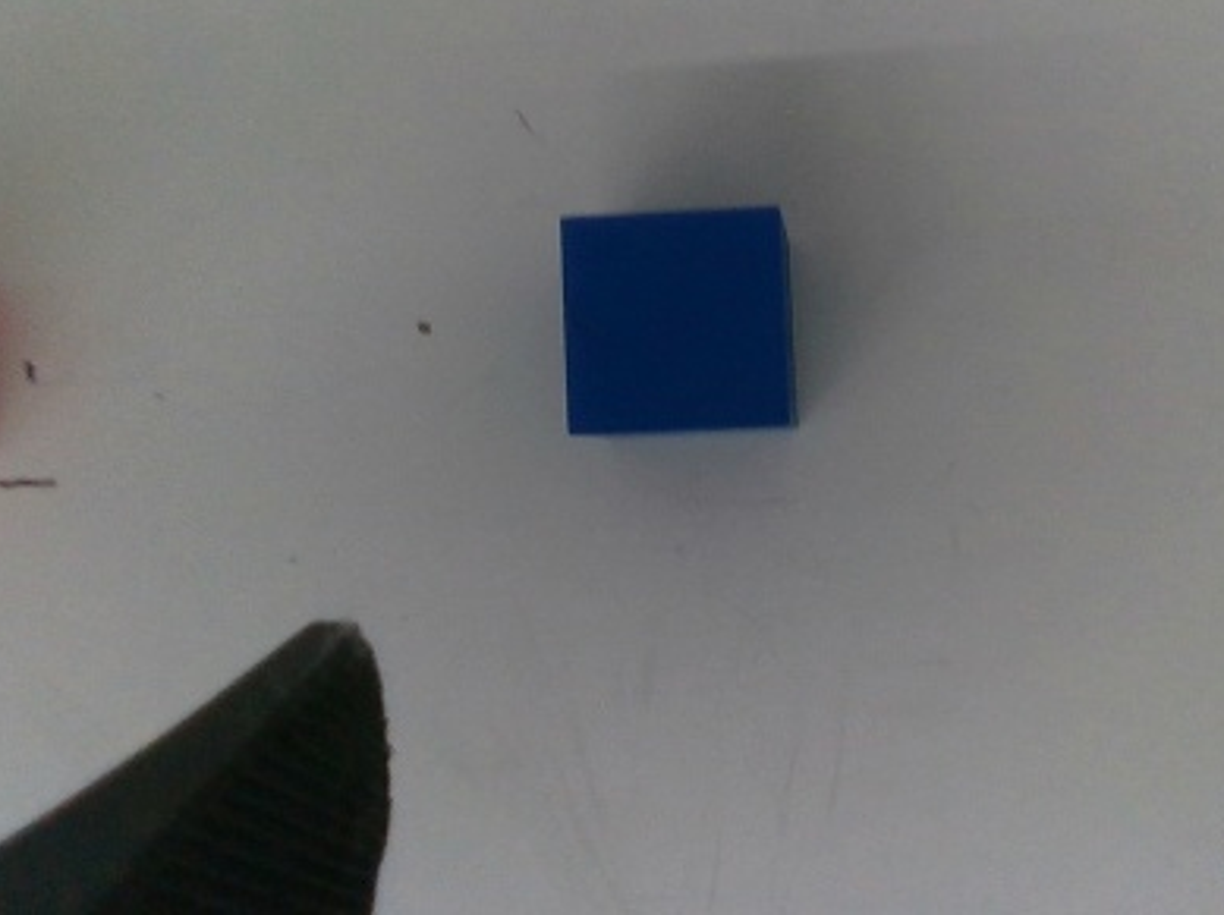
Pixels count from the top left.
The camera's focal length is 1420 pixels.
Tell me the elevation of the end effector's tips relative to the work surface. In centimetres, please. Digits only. 24.0
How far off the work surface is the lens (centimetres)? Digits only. 36.1
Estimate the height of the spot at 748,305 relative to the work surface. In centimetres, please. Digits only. 5.3
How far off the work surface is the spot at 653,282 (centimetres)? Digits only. 5.3
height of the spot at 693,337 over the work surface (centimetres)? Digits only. 5.3
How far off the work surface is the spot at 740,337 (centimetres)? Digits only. 5.3
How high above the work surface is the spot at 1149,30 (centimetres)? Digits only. 0.0
